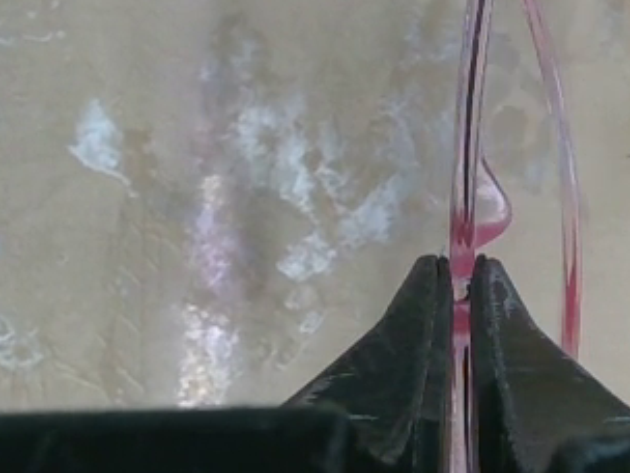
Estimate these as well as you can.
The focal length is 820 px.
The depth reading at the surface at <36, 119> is 28 cm.
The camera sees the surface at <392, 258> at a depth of 32 cm.
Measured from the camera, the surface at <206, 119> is 29 cm away.
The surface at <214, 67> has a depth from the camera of 29 cm.
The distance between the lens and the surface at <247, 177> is 30 cm.
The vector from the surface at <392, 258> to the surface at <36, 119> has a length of 13 cm.
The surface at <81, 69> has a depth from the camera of 28 cm.
